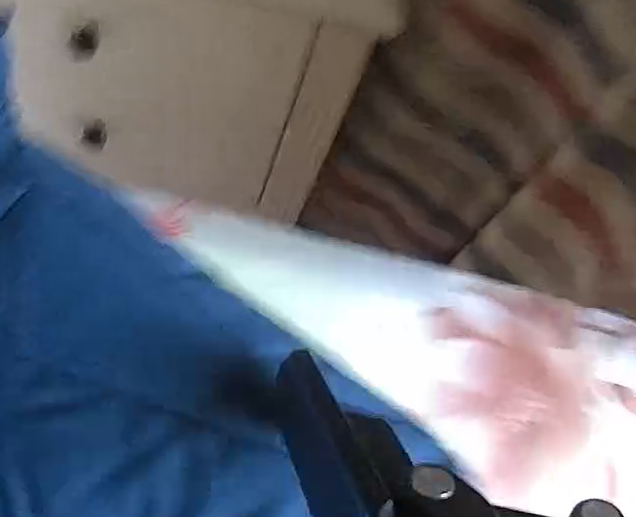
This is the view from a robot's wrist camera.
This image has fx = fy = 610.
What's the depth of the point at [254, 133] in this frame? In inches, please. 23.1 inches.
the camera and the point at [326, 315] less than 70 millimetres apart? No.
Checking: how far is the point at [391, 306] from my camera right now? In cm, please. 16.7 centimetres.
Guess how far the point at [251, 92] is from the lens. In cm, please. 53.4 centimetres.
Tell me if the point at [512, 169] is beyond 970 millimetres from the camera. No.
